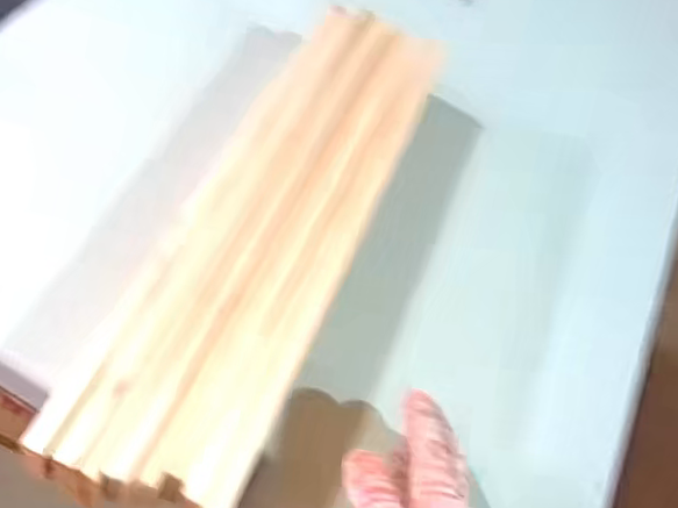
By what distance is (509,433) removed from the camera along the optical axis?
22.04 inches

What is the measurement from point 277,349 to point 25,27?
42.6 cm

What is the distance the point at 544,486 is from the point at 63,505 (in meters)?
0.87

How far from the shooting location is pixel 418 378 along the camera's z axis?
583 millimetres

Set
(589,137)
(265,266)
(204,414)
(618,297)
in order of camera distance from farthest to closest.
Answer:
(589,137), (618,297), (265,266), (204,414)

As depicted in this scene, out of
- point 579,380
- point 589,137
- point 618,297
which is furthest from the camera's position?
point 589,137

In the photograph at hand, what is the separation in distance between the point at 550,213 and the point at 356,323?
240 mm

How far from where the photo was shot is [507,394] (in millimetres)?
580

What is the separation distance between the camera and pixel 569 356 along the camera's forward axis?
59.8 centimetres

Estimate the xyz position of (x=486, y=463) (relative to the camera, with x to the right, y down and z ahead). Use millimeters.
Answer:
(106, 154, 547)

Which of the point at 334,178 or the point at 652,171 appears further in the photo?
the point at 652,171

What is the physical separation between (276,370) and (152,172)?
0.22 metres

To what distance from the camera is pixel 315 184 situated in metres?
0.58

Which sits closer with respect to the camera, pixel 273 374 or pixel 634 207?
pixel 273 374

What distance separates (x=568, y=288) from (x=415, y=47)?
0.26m

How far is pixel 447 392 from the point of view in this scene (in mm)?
580

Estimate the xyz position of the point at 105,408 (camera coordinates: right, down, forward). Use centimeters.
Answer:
(-14.5, 9.6, 43.3)

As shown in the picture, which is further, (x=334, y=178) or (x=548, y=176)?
(x=548, y=176)

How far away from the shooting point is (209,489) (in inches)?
16.67

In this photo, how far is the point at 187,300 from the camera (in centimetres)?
49.3

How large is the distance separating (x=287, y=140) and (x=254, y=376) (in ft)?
0.70

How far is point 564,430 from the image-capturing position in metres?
0.56

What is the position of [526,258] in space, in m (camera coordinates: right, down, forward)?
(0.164, 0.005, 0.678)
